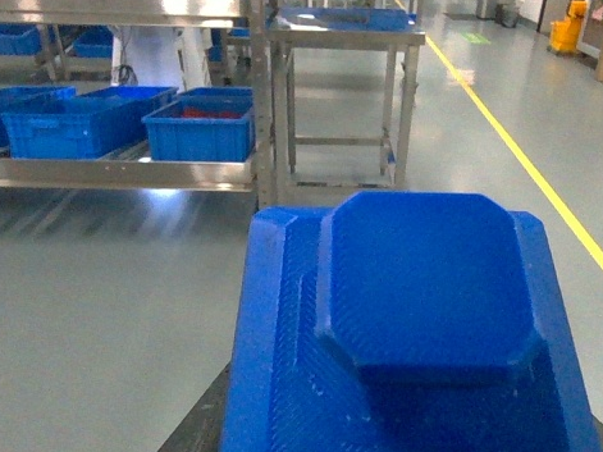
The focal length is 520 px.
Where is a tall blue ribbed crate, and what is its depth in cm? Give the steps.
Location: (409, 403)
Opposite edges: (232, 366), (578, 366)
Size in the image = 578 - 232 = 346 px
Physical size ≈ 4.5 cm
Depth = focal length × physical size / size in the image = 520 × 4.5 / 346 = 6.8 cm
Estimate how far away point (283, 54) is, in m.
1.818
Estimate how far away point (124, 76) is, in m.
2.808
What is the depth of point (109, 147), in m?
1.924
